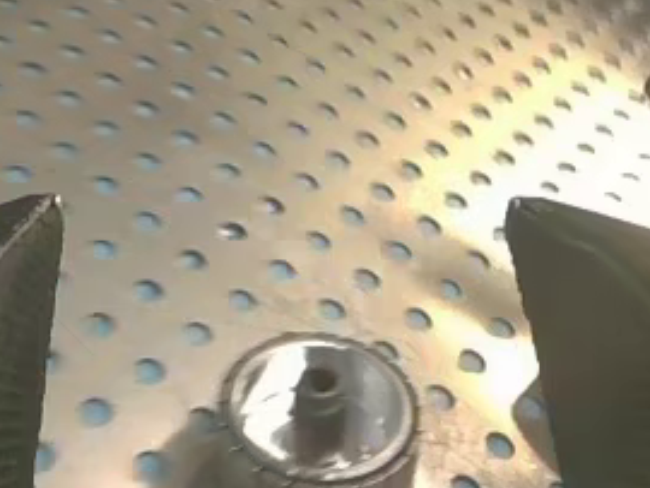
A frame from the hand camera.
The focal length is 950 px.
Q1. How long would a straight line from the spot at pixel (150, 126) to the spot at pixel (355, 30) be?
A) 96mm
B) 141mm
C) 209mm
A1. A)

Q2. distance from camera to the spot at pixel (545, 1)?
A) 620mm
B) 216mm
C) 366mm
D) 1050mm
A2. C)

Q3. For this image, determine the depth of the spot at pixel (150, 126).
A) 53mm
B) 239mm
C) 112mm
A3. B)

Q4. Work out how far the spot at pixel (102, 195) is from the camera's viewpoint.
A) 130mm
B) 216mm
A4. B)

Q5. Taking the spot at pixel (184, 366) as the reference, how far behind it is the spot at pixel (355, 30) in depth?
A) 24mm
B) 11mm
C) 117mm
D) 53mm
A5. C)

Q6. Does the spot at pixel (172, 412) appear deeper in the image than the spot at pixel (208, 157)?
A) No
B) Yes
A6. A)

Q7. What's the 3D distance the spot at pixel (208, 157) to the spot at pixel (172, 412)?
A) 110mm
B) 54mm
C) 157mm
D) 77mm
A7. D)

Q8. For the log: distance between the spot at pixel (184, 366) and the spot at pixel (102, 195)?
A) 101mm
B) 208mm
C) 49mm
A8. C)

